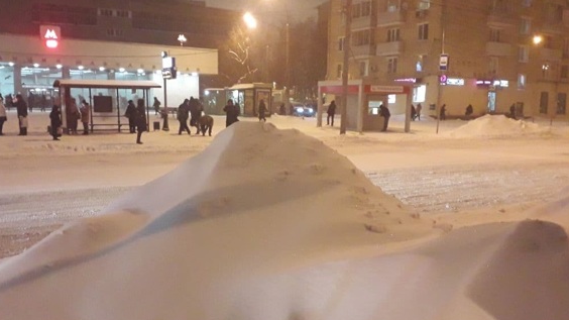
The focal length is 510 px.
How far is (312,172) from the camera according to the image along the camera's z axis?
17.9 feet

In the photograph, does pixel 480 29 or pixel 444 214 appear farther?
pixel 480 29

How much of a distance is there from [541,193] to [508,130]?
58.0ft

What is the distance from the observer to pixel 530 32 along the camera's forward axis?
54412 millimetres

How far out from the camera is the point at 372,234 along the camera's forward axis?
15.0 feet

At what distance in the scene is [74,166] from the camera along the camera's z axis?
13.4 m

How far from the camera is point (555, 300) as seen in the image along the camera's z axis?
3.13 metres

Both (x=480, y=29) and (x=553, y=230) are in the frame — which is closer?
(x=553, y=230)

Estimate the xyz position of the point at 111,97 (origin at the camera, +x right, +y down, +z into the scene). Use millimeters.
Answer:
(-8220, -2969, 23870)

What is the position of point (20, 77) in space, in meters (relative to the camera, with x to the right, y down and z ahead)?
(-24.06, -7.54, 45.38)

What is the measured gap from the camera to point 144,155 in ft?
52.2

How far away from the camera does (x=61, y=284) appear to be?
12.6 ft

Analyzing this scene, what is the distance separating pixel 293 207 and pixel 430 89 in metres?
46.8

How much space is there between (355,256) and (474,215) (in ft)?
15.2

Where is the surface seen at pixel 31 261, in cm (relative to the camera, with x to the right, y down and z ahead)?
(-207, 84, 412)

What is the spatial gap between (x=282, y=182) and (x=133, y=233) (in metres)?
1.53

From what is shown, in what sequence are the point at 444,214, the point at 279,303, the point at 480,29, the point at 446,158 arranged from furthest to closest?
1. the point at 480,29
2. the point at 446,158
3. the point at 444,214
4. the point at 279,303

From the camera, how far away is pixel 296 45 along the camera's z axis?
7293 centimetres

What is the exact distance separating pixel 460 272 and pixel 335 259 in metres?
0.86

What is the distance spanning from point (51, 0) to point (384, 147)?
226 ft

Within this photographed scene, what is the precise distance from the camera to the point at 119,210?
5043 millimetres

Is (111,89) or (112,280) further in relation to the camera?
(111,89)

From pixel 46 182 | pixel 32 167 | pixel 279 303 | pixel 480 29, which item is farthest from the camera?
pixel 480 29
